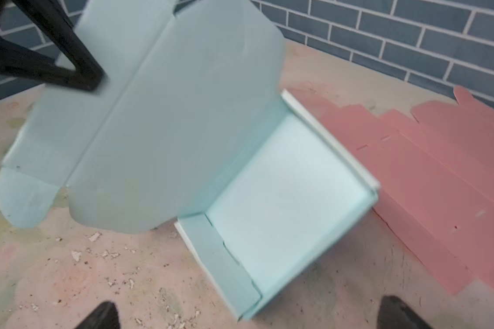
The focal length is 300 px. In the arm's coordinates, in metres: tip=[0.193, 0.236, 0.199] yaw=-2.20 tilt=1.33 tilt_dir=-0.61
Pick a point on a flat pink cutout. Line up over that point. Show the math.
Flat pink cutout: at (454, 189)
Spot straight below the gripper: below the image
Gap right in the image ≈ 0.262 m
Gap up in the image ≈ 0.213 m
Image right, in the arm's axes = (cos(yaw), sin(yaw)) = (cos(-2.20), sin(-2.20)) = (-0.589, -0.808)
Image up, in the arm's axes = (-sin(yaw), cos(yaw)) = (0.808, -0.589)
Move = gap right * image right + gap up * image up = 0.262 * (-0.589, -0.808) + 0.213 * (0.808, -0.589) = (0.018, -0.337) m
Goal = tip + move = (0.193, 0.236) + (0.018, -0.337) = (0.211, -0.101) m
Distance to move = sqrt(0.018^2 + (-0.337)^2) = 0.337 m
Already lined up (within 0.02 m)? 0.337 >= 0.02, so no
